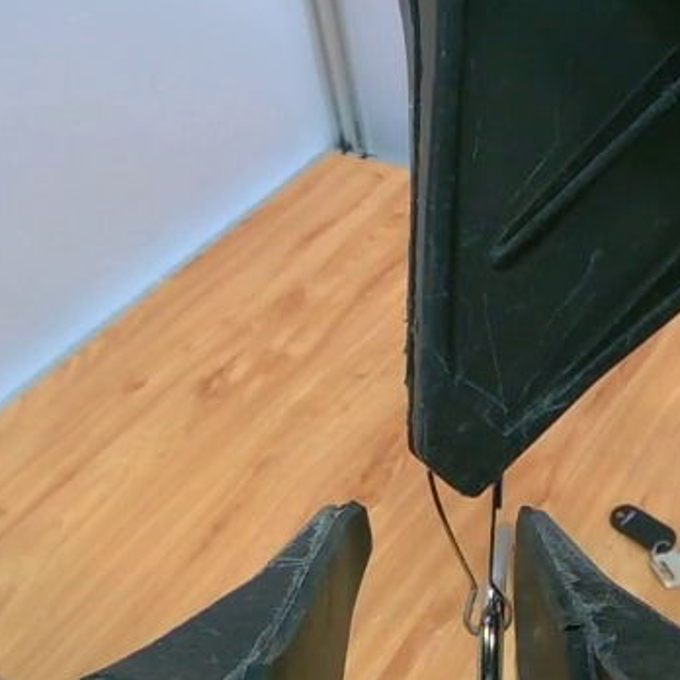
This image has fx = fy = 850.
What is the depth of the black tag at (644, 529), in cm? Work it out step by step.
Actual size ≈ 4.6 cm
Edge pixels: (612, 510), (672, 547)
Apparent size = sqrt((672 - 612)^2 + (547 - 510)^2) = 70 px
Depth = focal length * actual size / apparent size = 850 * 4.6 / 70 = 55.9 cm
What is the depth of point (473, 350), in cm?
12.5
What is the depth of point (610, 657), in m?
0.084
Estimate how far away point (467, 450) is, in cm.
12.8
